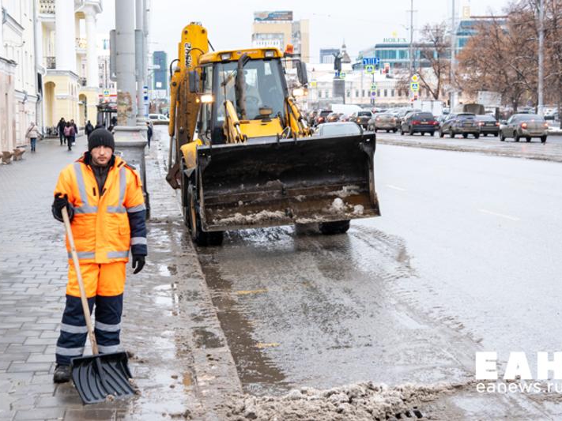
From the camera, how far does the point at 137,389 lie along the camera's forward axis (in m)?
6.00

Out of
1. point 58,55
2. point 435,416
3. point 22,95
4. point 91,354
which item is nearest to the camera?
point 435,416

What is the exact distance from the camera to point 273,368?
265 inches

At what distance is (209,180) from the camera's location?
40.7ft

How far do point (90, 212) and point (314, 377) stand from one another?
191 centimetres

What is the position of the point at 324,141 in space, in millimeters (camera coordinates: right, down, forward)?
(592, -936, 12642)

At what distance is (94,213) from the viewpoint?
612cm

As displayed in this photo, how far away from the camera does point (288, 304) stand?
8.89 meters

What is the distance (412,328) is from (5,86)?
29973 millimetres

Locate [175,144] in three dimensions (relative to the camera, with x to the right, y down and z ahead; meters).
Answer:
(-1.99, -1.25, 17.40)

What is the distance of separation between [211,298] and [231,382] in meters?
3.10

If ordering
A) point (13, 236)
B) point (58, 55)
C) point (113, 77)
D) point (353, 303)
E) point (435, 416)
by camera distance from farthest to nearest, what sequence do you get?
1. point (58, 55)
2. point (113, 77)
3. point (13, 236)
4. point (353, 303)
5. point (435, 416)

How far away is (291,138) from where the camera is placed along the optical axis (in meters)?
13.2

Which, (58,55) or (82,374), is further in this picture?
(58,55)

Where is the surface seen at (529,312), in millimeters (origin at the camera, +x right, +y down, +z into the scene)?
(2165, 887, 8100)

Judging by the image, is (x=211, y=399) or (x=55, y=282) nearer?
(x=211, y=399)

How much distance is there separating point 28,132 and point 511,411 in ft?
138

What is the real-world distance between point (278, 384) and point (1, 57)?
1175 inches

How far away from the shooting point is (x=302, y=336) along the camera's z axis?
7628 millimetres

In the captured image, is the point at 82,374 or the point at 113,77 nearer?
the point at 82,374

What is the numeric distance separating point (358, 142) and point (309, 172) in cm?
79

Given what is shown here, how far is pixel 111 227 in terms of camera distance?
6.16 m

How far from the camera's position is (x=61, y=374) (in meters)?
6.05
